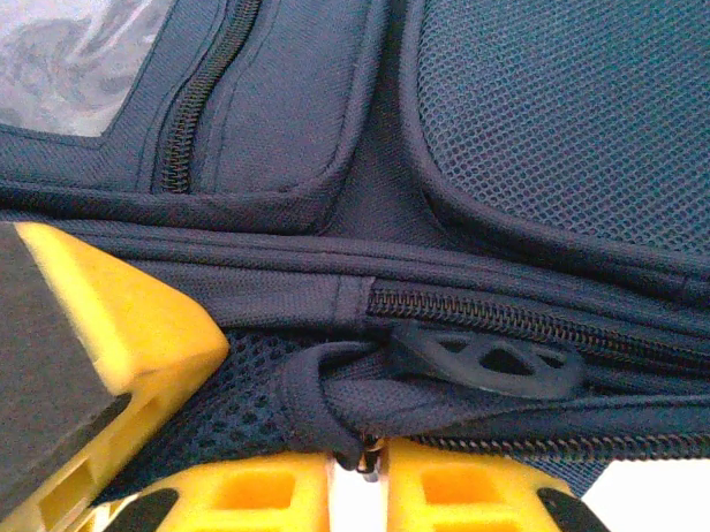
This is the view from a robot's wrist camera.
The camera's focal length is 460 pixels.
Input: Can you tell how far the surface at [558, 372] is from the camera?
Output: 75 millimeters
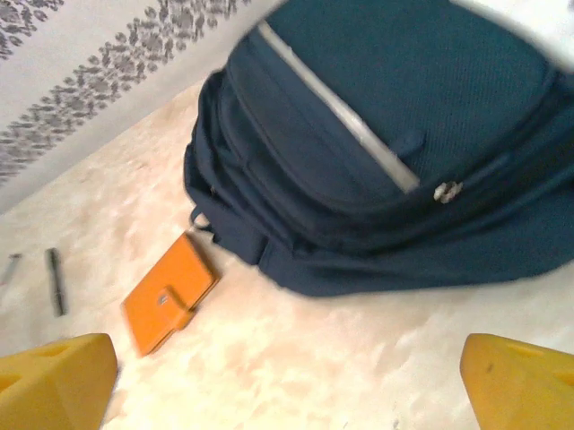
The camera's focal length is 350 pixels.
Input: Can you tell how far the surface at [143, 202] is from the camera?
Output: 464 millimeters
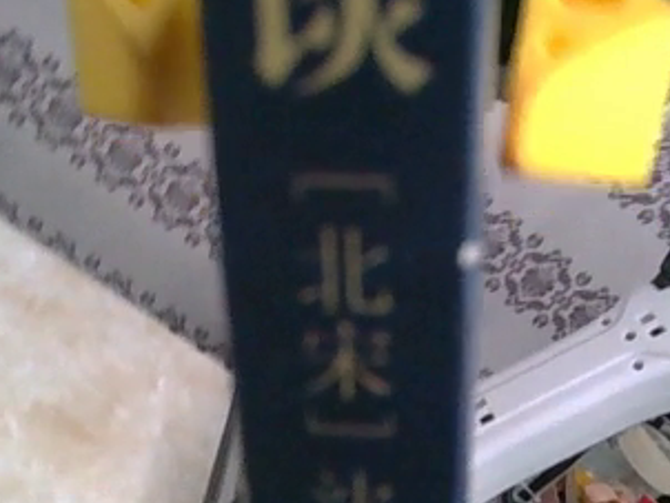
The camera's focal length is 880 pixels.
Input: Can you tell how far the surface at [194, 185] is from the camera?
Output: 769 millimeters
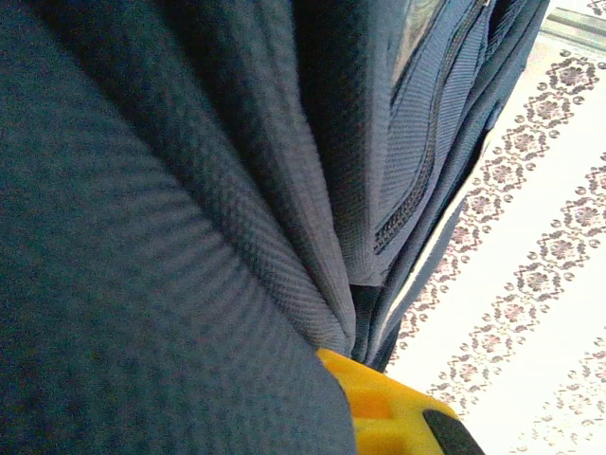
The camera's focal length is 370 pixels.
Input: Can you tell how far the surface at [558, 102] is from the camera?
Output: 586 millimeters
